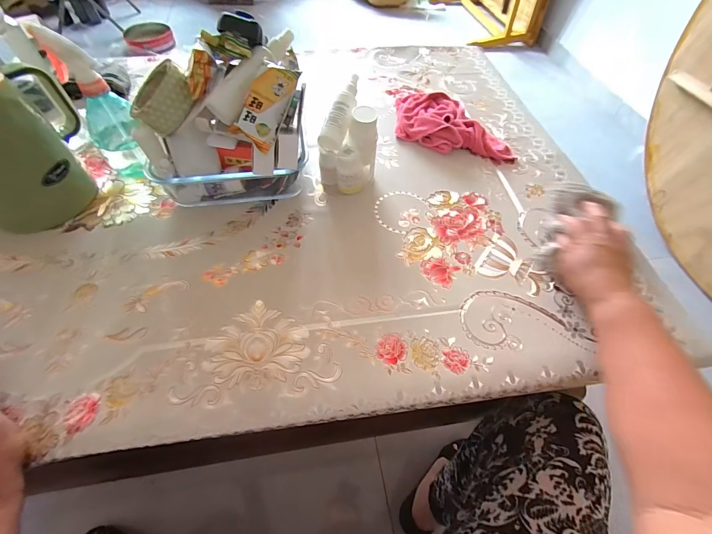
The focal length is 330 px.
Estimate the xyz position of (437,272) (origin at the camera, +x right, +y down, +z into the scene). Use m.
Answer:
(0.108, 0.008, 0.434)

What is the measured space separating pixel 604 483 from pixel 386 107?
2.144 feet

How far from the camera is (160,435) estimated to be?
1.047ft

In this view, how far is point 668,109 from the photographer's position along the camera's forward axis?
1.068m

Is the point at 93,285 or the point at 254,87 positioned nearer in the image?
the point at 254,87

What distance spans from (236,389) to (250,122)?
297mm

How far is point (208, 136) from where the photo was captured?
1.379 ft

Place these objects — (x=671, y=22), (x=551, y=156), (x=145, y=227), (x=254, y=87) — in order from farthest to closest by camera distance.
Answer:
(x=671, y=22)
(x=551, y=156)
(x=145, y=227)
(x=254, y=87)

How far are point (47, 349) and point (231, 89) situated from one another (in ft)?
1.176

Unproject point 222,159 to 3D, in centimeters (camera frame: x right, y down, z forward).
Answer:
(-18.4, -14.8, 45.1)

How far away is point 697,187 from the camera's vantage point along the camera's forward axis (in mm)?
1011

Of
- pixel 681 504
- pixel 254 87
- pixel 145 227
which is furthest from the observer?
pixel 145 227

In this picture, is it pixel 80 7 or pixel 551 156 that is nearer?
pixel 551 156

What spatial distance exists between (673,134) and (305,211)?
1.287m

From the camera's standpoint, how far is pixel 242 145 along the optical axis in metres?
0.439

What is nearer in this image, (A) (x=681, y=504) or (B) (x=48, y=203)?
(A) (x=681, y=504)

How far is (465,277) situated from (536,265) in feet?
0.338

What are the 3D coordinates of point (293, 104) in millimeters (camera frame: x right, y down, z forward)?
(-79, -207, 419)

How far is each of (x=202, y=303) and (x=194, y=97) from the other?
0.246m

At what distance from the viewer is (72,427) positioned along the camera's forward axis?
12.50 inches

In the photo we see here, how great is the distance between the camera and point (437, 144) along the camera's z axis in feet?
1.842

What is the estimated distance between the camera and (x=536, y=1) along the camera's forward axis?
1.751 m

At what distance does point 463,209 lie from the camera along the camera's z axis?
19.69 inches
